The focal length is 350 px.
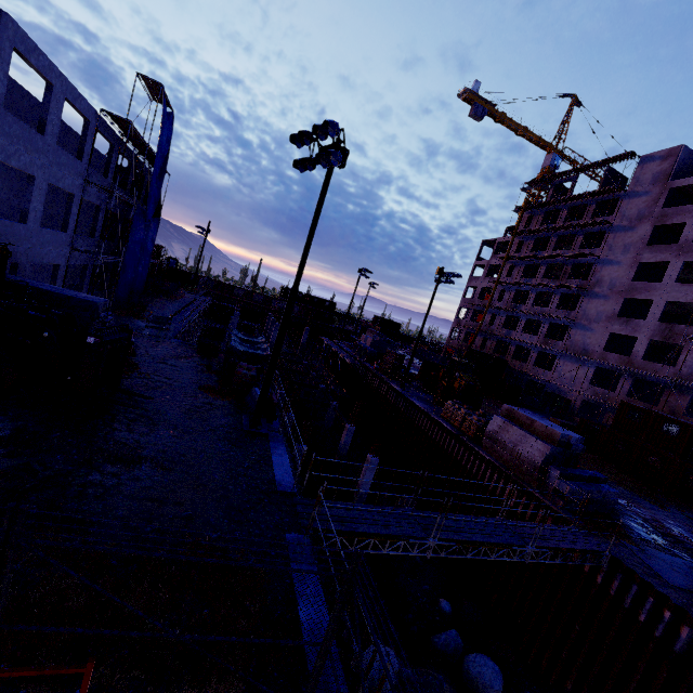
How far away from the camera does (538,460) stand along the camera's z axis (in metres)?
17.4

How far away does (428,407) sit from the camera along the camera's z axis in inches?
1081

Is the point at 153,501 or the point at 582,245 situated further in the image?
the point at 582,245

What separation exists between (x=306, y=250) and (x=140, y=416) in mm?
8448

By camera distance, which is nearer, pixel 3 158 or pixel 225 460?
pixel 225 460

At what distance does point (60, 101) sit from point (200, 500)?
63.3ft

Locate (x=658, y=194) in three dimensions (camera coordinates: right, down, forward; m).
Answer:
(33.78, -16.45, 37.47)

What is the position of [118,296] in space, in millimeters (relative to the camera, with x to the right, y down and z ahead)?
(-16898, -3733, 25688)

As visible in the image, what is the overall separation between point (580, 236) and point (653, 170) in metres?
9.02

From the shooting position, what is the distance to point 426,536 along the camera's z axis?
407 inches

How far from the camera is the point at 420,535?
10.3 m

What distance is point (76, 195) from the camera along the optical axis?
64.4 ft

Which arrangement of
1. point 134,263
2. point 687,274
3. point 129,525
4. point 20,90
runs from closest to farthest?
point 129,525
point 20,90
point 134,263
point 687,274

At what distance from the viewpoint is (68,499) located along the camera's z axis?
24.8 feet

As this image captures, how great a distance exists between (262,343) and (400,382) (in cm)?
1649

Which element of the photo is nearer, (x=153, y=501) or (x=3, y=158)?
(x=153, y=501)

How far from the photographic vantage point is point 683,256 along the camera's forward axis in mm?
33906

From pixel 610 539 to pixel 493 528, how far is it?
250 inches

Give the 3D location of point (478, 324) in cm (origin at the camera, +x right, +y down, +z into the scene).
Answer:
(2235, -377, 5888)

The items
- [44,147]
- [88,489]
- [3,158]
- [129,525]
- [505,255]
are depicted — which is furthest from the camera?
[505,255]

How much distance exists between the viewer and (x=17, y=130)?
45.4 ft

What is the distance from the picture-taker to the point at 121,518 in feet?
24.5

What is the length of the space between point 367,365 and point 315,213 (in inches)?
1074
